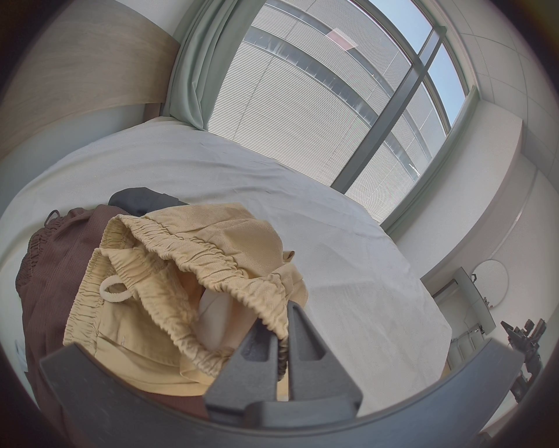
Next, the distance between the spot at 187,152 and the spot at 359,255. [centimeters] 77.0cm
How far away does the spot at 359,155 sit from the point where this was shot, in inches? 49.4in
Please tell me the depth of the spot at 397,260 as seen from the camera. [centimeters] 80.3cm
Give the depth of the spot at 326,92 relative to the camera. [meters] 0.897m
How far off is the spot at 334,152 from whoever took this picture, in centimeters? 126.5cm
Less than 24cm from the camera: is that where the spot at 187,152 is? Nope
